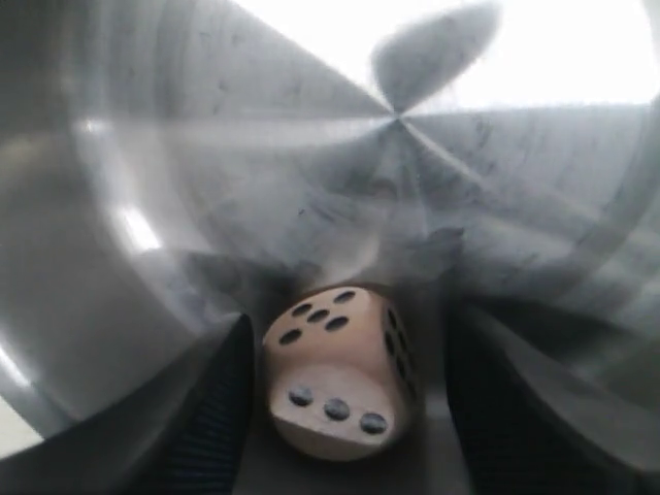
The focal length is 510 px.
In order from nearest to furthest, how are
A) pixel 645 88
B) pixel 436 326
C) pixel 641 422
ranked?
pixel 641 422 → pixel 645 88 → pixel 436 326

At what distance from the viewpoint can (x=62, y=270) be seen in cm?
11.3

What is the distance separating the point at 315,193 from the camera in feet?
0.40

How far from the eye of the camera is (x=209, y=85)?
0.12 m

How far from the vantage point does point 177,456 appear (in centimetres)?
6.9

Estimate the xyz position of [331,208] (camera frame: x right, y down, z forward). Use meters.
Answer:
(0.001, -0.004, 0.121)

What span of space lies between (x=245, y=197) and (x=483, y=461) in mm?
76

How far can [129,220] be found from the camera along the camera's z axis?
0.412 feet

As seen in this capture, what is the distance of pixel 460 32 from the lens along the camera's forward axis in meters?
0.11

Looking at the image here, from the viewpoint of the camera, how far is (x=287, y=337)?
111 millimetres

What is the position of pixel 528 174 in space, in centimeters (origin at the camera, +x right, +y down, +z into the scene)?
(4.4, -1.1, 11.3)

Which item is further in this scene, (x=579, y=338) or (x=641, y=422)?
(x=579, y=338)

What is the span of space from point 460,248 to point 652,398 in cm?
5.1

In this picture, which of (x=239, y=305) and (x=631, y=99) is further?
(x=239, y=305)

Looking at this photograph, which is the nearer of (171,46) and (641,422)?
(641,422)

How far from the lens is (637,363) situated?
11.5 cm

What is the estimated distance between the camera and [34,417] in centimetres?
10.1

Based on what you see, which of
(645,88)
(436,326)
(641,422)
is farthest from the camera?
(436,326)

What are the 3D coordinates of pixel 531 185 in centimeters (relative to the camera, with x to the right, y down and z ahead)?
(4.5, -0.9, 11.3)

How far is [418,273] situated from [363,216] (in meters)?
0.02

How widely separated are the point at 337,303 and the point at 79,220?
6.3 cm

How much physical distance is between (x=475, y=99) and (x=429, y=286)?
0.146 ft
